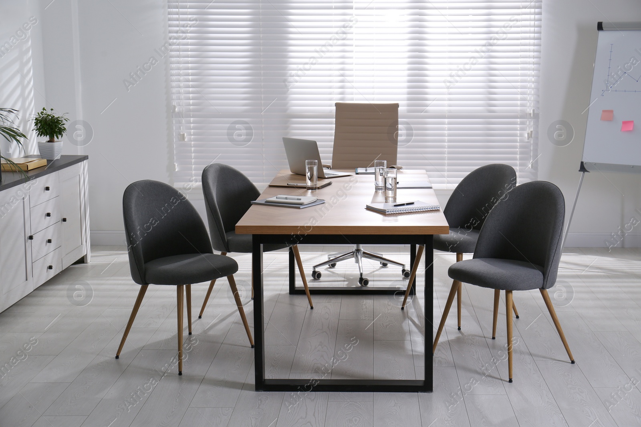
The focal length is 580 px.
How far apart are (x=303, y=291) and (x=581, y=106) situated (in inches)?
118

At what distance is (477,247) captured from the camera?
3.00 m

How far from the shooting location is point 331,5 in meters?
5.04

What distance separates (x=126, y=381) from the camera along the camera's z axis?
2680 mm

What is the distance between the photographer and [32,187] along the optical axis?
3770mm

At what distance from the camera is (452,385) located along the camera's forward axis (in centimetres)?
263

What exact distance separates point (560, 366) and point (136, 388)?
1.99m

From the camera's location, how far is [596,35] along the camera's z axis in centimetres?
492

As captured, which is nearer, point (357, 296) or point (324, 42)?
point (357, 296)

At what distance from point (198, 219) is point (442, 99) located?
2.81 metres

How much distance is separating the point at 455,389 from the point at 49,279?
9.95 ft

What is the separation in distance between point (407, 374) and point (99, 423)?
136 centimetres

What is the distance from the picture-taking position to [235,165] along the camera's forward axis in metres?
5.28

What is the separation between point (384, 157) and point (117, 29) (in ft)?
8.44

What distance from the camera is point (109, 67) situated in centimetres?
509

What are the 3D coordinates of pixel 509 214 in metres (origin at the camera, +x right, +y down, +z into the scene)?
(0.97, 0.00, 2.98)

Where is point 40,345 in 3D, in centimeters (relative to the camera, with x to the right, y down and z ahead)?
(-149, 70, 310)

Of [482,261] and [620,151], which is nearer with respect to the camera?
[482,261]

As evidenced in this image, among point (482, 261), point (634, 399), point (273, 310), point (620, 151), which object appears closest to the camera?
point (634, 399)

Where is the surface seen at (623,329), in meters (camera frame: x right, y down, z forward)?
(1.69, 0.65, 3.26)

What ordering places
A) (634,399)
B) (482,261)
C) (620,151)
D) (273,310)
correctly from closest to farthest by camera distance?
(634,399), (482,261), (273,310), (620,151)

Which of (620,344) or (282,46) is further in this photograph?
(282,46)

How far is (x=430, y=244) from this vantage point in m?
2.53
